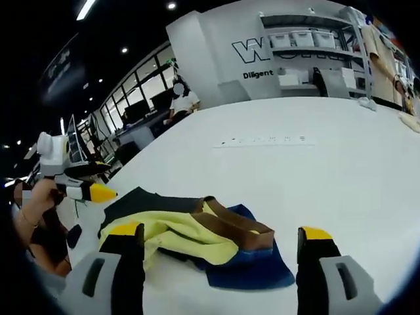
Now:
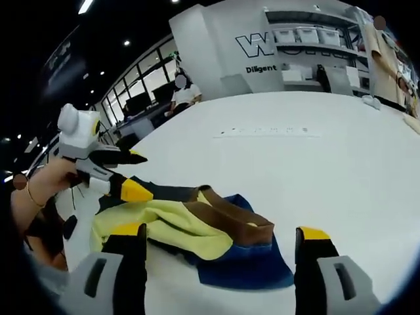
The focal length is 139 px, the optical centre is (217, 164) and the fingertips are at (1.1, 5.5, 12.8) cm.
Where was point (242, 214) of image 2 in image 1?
[245, 222]
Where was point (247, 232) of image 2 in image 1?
[250, 239]
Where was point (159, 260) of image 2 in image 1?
[170, 267]
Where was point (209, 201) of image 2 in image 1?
[214, 211]
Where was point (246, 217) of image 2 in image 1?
[249, 225]
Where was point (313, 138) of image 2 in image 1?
[310, 146]
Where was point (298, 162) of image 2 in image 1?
[296, 170]
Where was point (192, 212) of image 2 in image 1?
[200, 223]
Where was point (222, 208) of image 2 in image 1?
[227, 217]
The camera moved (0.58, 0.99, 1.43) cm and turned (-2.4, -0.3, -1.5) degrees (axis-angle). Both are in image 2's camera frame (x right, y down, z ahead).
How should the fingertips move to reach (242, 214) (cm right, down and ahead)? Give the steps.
Same point in image 1: (245, 222)
Lens distortion: small
Without the rotation = (245, 222) rotated by (2.4, 0.3, 1.5) degrees = (244, 216)
Shift in x = 244 − 242 = 2 px, too small to triangulate
Estimated depth ≈ 14.2 cm
Right of the camera ≈ 2.7 cm
Down from the camera ≈ 5.4 cm
From the fingertips = (right, down, depth) − fingertips = (2.7, 5.4, 14.2) − (1.1, 5.5, 12.8) = (1.6, -0.1, 1.4) cm
Between the fingers? maybe
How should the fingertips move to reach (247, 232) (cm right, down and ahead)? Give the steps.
Same point in image 1: (250, 239)
Lens distortion: too large to triangulate
Estimated depth ≈ 10.9 cm
Right of the camera ≈ 2.6 cm
Down from the camera ≈ 6.0 cm
From the fingertips = (right, down, depth) − fingertips = (2.6, 6.0, 10.9) − (1.1, 5.5, 12.8) = (1.5, 0.5, -1.9) cm
Between the fingers? yes
